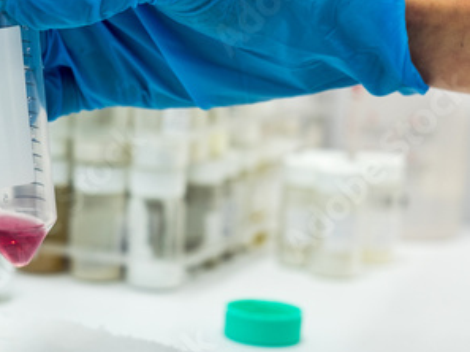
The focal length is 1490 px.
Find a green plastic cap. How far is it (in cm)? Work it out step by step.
Pixel: (263, 322)
Edges: (225, 319), (301, 325)
Apparent size = √((301 − 225)² + (325 − 319)²) = 76 px
Real size ≈ 3.1 cm
Distance = focal length × real size ÷ apparent size = 1490 × 3.1 ÷ 76 = 60.8 cm
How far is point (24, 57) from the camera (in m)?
0.503
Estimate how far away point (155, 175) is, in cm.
67.3
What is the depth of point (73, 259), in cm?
70.6
